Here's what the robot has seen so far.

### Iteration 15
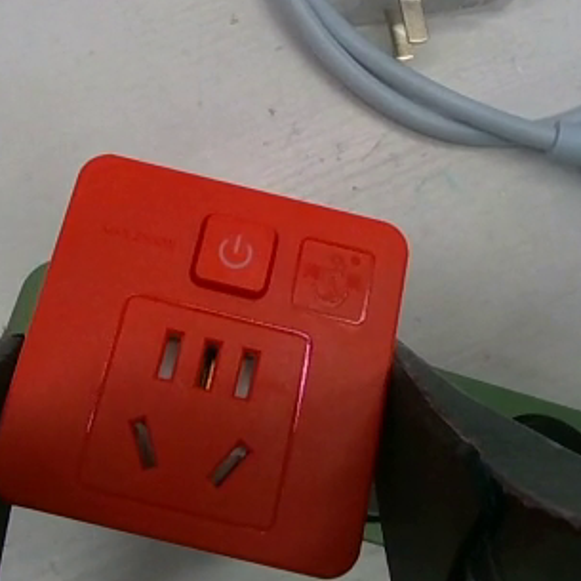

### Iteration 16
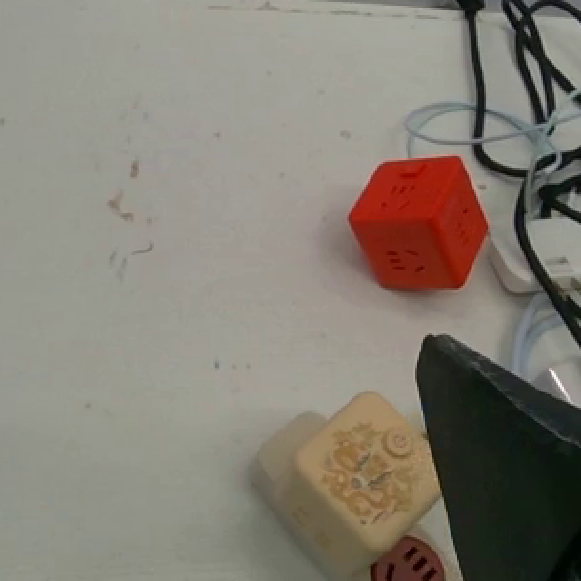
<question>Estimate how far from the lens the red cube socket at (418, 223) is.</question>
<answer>42.4 centimetres.</answer>
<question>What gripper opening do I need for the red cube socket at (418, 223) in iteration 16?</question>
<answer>Maybe 8.6 centimetres.</answer>
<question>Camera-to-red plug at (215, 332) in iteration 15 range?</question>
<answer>The red plug at (215, 332) in iteration 15 sits about 11.8 centimetres away.</answer>
